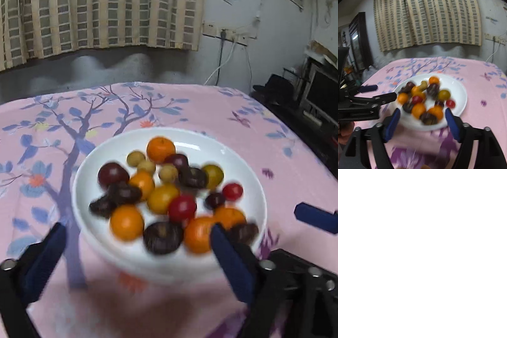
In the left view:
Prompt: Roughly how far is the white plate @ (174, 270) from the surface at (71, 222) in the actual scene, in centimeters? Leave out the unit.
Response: 13.2

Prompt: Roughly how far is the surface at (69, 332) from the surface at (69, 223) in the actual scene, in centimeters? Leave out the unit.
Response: 13.0

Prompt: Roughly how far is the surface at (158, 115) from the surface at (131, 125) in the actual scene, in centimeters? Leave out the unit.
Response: 7.4

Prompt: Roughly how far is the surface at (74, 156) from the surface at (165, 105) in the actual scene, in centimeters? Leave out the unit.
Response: 26.6

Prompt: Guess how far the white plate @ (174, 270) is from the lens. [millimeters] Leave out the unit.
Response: 181

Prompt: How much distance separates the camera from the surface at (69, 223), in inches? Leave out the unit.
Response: 8.0

